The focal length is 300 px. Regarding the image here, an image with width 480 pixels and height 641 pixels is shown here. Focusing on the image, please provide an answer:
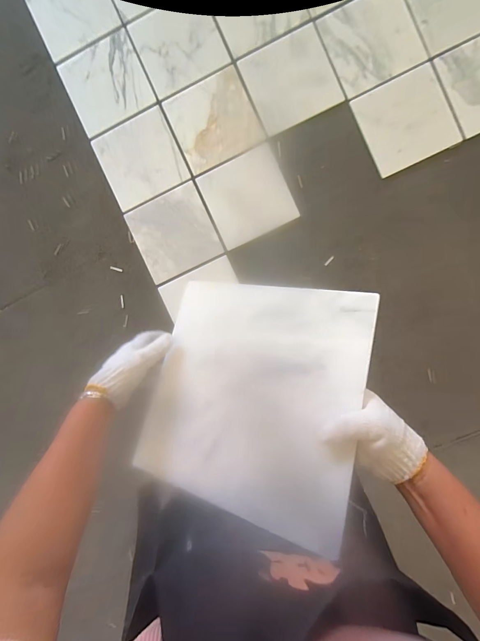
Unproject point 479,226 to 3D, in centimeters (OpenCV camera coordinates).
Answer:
(88.2, -34.7, 112.2)

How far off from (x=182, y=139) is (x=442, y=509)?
1.272 metres

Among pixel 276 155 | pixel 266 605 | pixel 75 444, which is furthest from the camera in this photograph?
pixel 276 155

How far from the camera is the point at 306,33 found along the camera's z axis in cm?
106.8

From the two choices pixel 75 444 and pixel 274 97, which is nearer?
pixel 75 444

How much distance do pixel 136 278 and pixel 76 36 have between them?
0.915 meters

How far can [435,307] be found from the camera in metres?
1.258

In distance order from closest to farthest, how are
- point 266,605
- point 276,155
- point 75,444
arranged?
1. point 266,605
2. point 75,444
3. point 276,155

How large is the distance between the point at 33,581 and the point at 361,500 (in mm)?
316

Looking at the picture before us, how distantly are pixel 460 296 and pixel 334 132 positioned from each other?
79.0 centimetres

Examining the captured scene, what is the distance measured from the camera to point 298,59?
3.572ft

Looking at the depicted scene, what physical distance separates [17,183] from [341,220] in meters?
1.249

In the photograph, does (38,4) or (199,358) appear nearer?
(199,358)

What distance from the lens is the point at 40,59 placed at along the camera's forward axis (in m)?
1.145

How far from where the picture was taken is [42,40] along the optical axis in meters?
1.137

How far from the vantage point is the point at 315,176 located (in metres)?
1.143

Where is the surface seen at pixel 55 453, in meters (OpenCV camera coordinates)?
(-0.207, 0.149, 0.342)

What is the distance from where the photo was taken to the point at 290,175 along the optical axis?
1.118 meters

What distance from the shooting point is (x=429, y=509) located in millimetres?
324

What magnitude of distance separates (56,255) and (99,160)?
394 millimetres

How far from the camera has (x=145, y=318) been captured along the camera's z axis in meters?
1.183

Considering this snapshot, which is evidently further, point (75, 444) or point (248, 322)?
point (248, 322)

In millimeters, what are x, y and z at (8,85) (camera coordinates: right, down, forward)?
(-875, -889, 1154)
